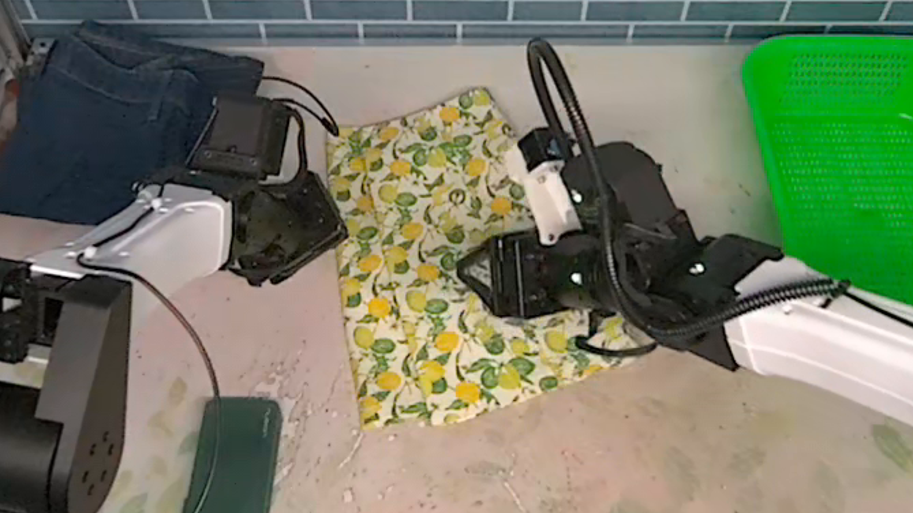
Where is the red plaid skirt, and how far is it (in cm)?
(14, 88), 112.0 cm
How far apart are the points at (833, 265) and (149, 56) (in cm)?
77.9
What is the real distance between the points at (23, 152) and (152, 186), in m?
0.447
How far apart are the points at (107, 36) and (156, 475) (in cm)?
49.9
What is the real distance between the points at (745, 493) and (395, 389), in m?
0.327
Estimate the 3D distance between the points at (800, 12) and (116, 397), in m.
0.981
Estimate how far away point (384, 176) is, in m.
1.088
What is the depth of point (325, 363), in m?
0.967
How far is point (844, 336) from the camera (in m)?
0.568
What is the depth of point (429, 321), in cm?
97.8
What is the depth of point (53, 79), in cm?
108.5
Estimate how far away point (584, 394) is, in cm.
94.3
